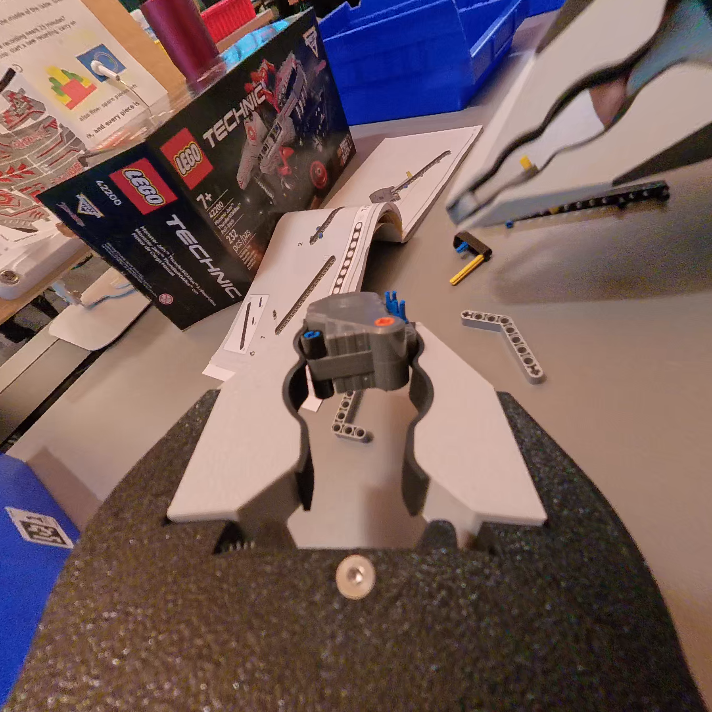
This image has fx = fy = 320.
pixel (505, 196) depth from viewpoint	149 millimeters
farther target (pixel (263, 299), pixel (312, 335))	pixel (263, 299)
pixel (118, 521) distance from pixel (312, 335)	69 millimeters
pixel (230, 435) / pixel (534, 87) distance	179 millimeters
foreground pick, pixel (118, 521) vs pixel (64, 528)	pixel (118, 521)
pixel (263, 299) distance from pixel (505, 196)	203 millimeters
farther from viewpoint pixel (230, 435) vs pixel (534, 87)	pixel (534, 87)
